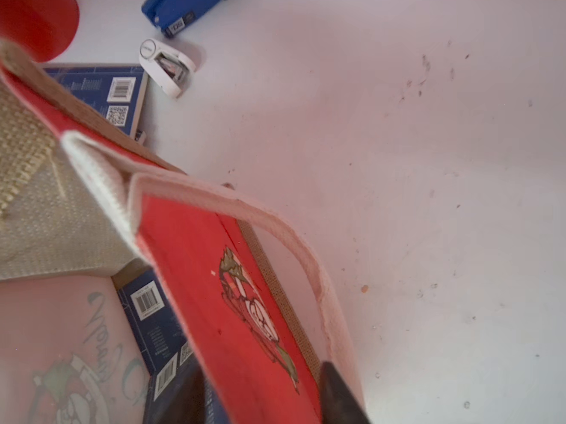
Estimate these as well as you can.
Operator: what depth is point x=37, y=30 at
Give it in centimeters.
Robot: Roughly 35.1 cm
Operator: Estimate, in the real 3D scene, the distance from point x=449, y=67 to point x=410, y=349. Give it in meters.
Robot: Roughly 0.266 m
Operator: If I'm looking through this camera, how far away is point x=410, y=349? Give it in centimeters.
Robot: Roughly 28.2 cm
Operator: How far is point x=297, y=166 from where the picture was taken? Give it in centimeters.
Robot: Roughly 31.6 cm
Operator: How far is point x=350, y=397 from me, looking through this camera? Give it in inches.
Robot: Roughly 3.0 in
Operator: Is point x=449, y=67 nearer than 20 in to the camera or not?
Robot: Yes
